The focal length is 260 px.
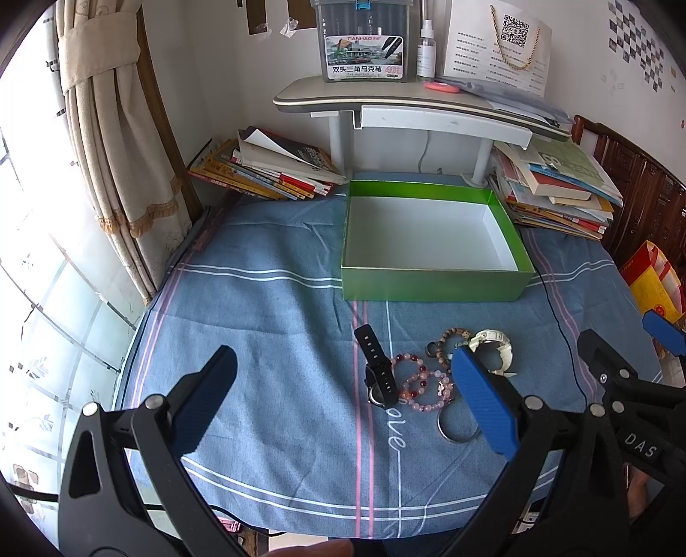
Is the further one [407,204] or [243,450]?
[407,204]

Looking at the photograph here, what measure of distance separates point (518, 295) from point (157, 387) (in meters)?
0.565

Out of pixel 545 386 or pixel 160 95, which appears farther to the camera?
pixel 160 95

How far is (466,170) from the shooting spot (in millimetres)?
622

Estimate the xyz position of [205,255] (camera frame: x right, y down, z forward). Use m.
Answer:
(-0.264, -0.034, 0.455)

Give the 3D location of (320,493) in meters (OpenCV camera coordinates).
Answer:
(-0.025, 0.243, 0.213)

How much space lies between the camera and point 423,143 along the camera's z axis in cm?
57.9

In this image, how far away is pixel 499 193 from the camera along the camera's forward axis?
20.87 inches

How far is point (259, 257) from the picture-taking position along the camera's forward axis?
0.438m

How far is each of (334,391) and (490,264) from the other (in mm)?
327

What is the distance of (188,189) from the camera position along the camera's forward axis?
453mm

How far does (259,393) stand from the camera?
29.4cm

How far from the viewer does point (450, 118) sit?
271 mm

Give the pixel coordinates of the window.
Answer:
[39, 266]

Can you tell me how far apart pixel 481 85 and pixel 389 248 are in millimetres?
312

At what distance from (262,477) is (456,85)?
596 mm

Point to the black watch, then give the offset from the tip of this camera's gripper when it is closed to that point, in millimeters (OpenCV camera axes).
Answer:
(377, 369), offset (34, 58, 110)

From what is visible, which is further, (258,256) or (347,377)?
(258,256)

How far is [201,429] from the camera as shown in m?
0.070
